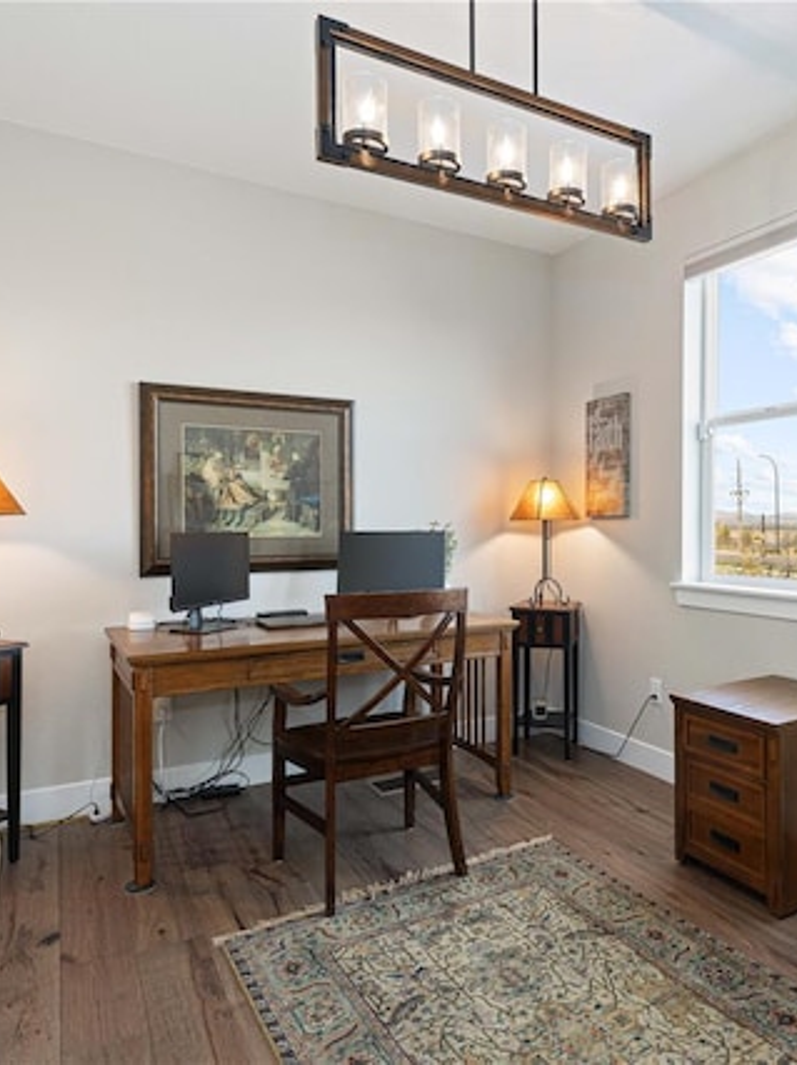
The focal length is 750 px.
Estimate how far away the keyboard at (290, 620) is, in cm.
337.7
